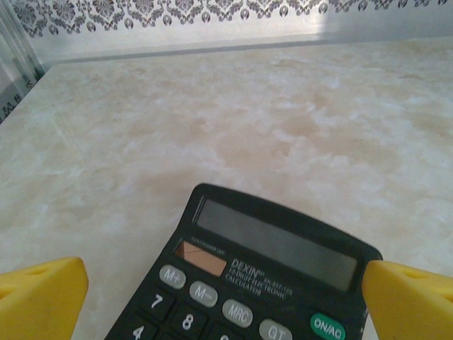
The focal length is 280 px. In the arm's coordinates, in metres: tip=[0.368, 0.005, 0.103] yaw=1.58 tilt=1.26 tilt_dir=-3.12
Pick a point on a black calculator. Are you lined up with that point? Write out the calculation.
Black calculator: pixel (262, 269)
Where the gripper would land if lowered vertically: (228, 335)
Offset right in the picture ~ 0.020 m
Offset up in the picture ~ 0.033 m
Picture right, in the arm's axes = (cos(yaw), sin(yaw)) = (cos(1.58), sin(1.58)) = (-0.009, 1.000)
Picture up, in the arm's axes = (-sin(yaw), cos(yaw)) = (-1.000, -0.009)
Move = offset right * picture right + offset up * picture up = 0.020 * (-0.009, 1.000) + 0.033 * (-1.000, -0.009) = (-0.033, 0.020) m
Goal = tip + move = (0.368, 0.005) + (-0.033, 0.020) = (0.335, 0.025) m
Distance to move = sqrt((-0.033)**2 + 0.020**2) = 0.039 m
Lined up (within 0.02 m)? 0.039 >= 0.02, so no
